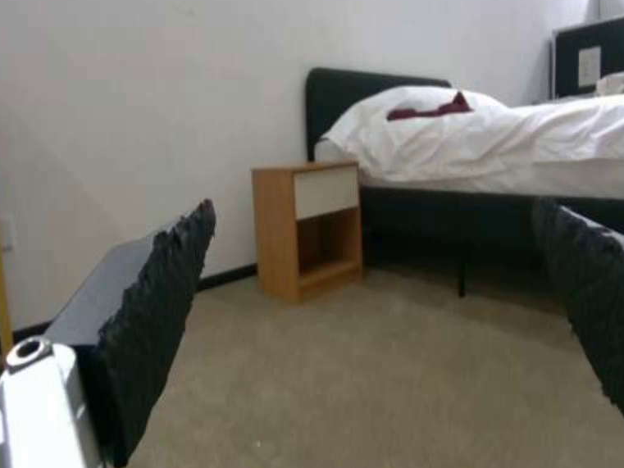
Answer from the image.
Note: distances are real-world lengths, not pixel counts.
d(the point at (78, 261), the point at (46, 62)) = 0.59m
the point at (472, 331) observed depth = 1.34m
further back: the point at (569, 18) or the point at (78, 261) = the point at (569, 18)
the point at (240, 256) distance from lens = 2.14m
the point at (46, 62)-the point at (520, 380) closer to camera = the point at (520, 380)
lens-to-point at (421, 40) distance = 2.88m
